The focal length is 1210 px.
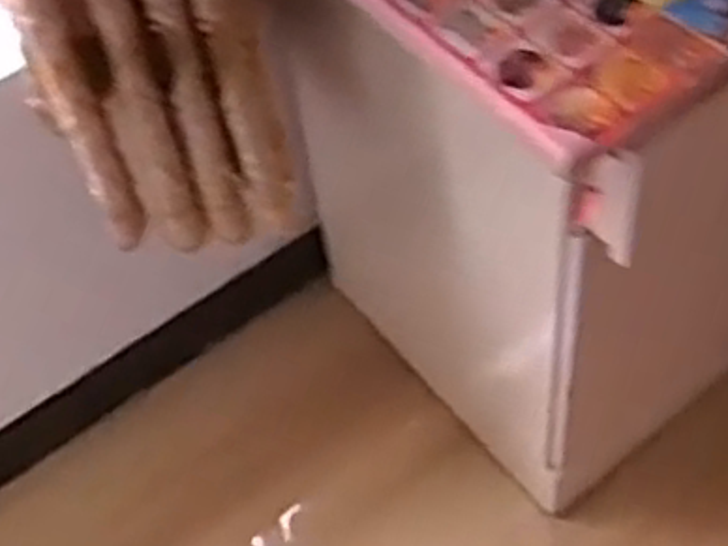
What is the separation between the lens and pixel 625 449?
54.77 inches

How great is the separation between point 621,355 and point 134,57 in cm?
64.4

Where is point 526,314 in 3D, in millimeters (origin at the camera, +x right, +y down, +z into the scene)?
(207, 52, 1535)

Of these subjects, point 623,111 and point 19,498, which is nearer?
point 623,111

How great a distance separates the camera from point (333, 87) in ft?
4.362

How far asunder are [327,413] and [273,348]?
11.5 centimetres

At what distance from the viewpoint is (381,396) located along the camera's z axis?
1615mm

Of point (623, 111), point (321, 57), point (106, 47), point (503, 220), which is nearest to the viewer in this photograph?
point (623, 111)

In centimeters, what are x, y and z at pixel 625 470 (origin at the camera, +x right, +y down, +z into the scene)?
(30.1, 22.5, 139.2)

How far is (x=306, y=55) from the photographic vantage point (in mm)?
1296

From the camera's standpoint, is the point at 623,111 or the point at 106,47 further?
the point at 106,47

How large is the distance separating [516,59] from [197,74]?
288 mm

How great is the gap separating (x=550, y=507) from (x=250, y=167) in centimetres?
57.0

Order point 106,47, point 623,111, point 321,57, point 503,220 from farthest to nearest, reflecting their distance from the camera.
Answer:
point 503,220
point 321,57
point 106,47
point 623,111

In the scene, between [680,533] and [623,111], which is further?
[680,533]

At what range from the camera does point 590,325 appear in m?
1.316

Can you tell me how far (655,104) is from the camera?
79.8 centimetres

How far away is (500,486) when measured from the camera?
1424 mm

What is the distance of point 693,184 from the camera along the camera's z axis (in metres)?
1.204

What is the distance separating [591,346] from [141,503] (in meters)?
0.571

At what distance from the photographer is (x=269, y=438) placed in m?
1.568

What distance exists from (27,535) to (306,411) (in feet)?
1.157

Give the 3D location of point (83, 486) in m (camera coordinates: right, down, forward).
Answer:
(-0.320, 0.245, 1.485)
